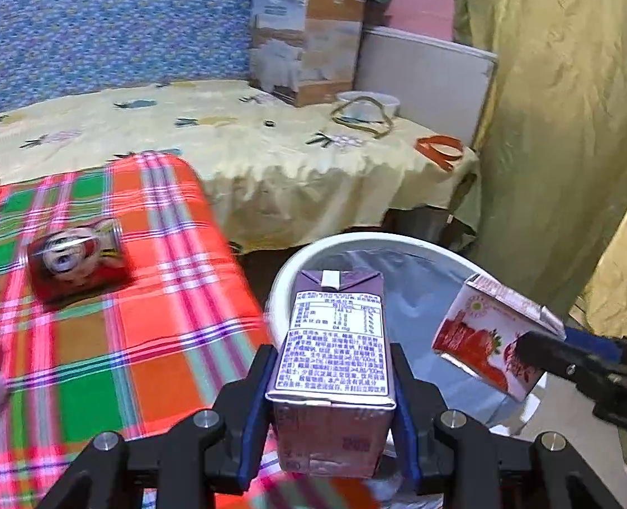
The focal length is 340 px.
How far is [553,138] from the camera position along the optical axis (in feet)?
2.498

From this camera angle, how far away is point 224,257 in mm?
303

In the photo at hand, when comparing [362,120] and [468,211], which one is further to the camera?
[362,120]

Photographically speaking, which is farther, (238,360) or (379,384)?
(238,360)

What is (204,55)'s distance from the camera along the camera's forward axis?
128.9 centimetres

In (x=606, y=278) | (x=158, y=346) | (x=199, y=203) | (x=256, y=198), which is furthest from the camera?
(x=606, y=278)

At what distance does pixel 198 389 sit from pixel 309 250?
0.164 metres

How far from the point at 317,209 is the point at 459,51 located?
79.6cm

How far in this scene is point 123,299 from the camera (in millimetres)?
237

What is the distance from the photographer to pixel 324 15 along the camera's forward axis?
105.4cm

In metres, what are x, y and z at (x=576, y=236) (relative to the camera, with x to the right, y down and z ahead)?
(0.752, -0.058, 0.778)

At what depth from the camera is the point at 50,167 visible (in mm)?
580

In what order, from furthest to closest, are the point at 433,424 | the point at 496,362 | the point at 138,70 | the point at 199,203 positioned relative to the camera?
the point at 138,70 > the point at 199,203 > the point at 496,362 > the point at 433,424

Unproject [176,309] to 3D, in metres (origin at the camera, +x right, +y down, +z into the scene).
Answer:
(-0.102, 0.040, 0.240)

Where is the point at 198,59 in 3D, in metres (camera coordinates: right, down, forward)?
(-0.515, -0.860, 1.287)

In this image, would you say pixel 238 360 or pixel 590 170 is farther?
pixel 590 170

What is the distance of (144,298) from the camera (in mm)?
241

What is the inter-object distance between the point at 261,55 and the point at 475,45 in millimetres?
870

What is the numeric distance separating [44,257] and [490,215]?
1122 mm

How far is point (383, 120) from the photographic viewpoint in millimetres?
1149

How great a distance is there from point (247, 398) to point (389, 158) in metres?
0.823

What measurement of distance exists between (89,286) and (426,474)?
10.27 inches

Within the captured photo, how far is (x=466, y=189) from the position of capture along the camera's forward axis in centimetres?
104.7
